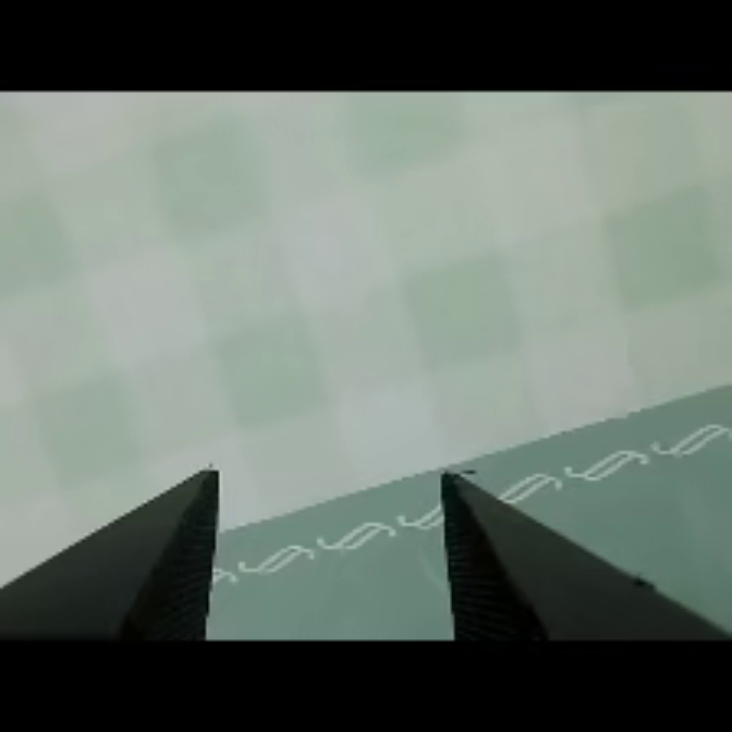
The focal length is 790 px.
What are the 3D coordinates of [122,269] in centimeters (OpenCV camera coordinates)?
(-8.5, -4.3, 30.6)

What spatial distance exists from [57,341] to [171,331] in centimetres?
4.7

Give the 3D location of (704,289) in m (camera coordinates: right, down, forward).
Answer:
(0.137, -0.034, 0.295)

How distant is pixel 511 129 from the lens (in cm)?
28.7

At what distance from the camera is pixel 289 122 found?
0.953 feet

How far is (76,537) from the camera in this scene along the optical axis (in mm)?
331

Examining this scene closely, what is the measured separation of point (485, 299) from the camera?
0.30 m

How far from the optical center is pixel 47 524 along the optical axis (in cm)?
33.1

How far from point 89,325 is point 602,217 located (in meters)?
0.20

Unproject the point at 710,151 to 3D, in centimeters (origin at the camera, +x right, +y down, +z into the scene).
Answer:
(13.4, -8.2, 28.5)

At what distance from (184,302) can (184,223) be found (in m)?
0.03

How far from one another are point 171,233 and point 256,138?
0.159 ft

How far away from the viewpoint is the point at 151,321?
309 mm

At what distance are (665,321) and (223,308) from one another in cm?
16.9

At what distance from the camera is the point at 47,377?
31.7 cm

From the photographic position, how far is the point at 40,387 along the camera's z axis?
318mm

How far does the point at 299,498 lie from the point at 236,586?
49mm

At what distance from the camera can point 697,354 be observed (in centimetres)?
30.1
